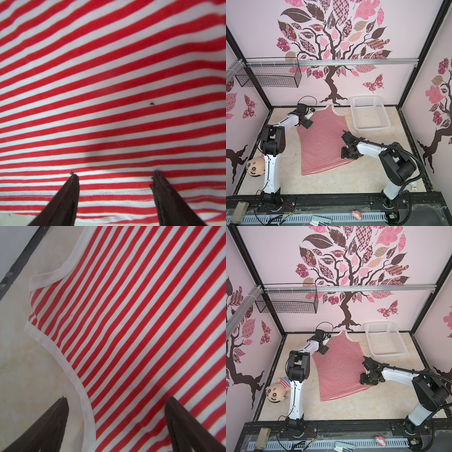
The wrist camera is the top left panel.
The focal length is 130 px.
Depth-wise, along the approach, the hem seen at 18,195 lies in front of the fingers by 1.1 inches.
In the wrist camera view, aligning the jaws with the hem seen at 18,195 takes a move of 4.7 inches left and 2.6 inches down.
